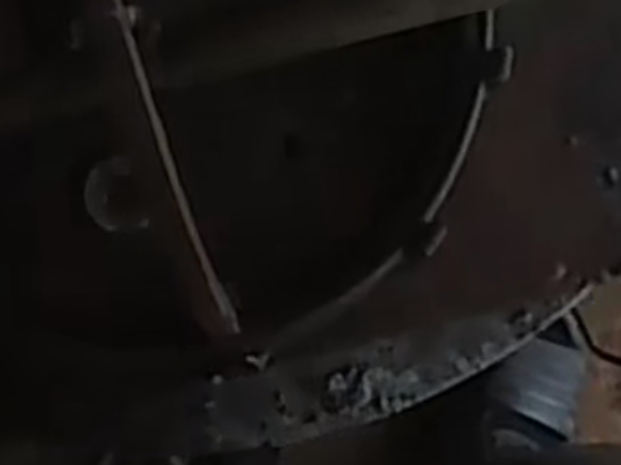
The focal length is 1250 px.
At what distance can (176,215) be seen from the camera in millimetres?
340

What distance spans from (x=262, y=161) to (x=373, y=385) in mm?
85

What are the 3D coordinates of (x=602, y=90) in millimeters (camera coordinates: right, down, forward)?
(95, -47, 425)

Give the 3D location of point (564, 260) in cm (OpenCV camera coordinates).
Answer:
(8.2, 0.8, 42.7)

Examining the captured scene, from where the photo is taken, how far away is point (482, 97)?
41.0cm

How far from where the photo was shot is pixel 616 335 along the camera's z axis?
1230 mm

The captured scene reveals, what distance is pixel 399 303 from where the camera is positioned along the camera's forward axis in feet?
1.426

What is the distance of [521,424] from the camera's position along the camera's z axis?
118.7cm

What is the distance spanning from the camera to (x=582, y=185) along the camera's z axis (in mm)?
427

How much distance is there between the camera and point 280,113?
0.437 meters

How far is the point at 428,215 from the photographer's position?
408 millimetres

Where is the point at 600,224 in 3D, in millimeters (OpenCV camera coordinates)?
(93, -3, 424)

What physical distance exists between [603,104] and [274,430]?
0.154 m

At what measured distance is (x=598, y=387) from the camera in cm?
123.0
